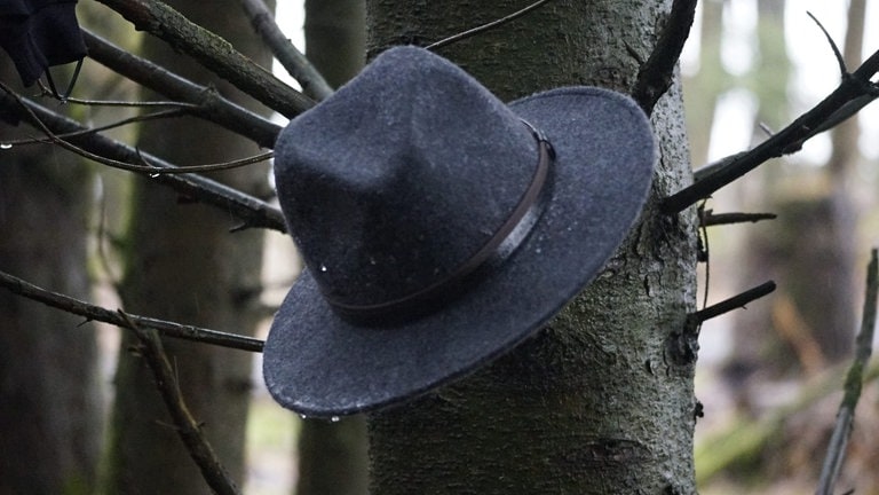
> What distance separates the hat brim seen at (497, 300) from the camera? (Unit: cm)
Roughly 95.4 centimeters.
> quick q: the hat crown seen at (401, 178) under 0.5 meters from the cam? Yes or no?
no
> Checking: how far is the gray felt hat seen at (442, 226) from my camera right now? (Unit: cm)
Approximately 94.7 centimeters.
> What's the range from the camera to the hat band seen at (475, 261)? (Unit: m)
Estimated at 0.956 meters.
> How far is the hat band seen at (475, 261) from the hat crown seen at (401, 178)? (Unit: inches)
Close to 2.8 inches.
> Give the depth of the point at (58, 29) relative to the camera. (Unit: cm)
Estimated at 99.9 centimeters.
